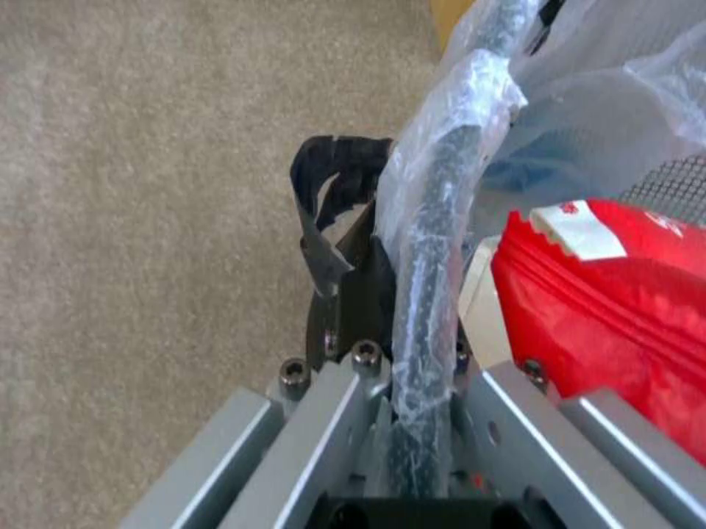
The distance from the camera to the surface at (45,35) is 43.6 centimetres.
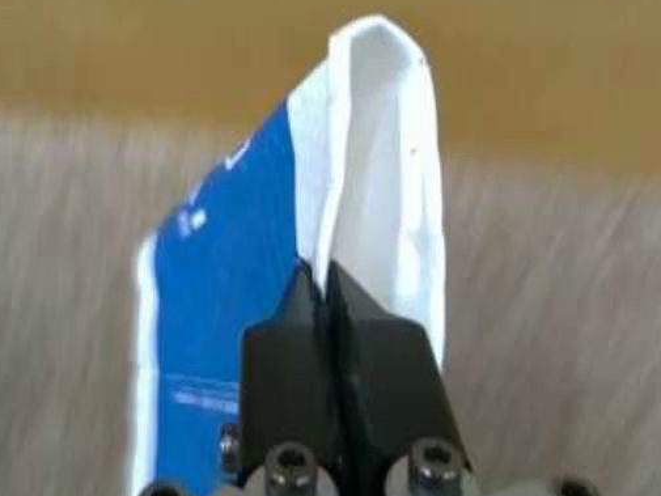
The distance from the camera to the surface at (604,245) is 25.7 centimetres.
